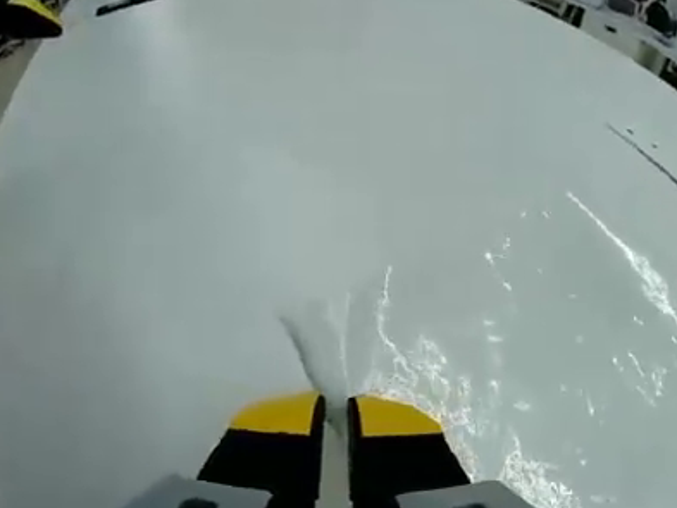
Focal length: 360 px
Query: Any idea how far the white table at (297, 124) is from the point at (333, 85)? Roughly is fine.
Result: 7 centimetres
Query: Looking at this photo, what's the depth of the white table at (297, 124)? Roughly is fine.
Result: 25 centimetres
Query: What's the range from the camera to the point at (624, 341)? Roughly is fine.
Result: 15 centimetres
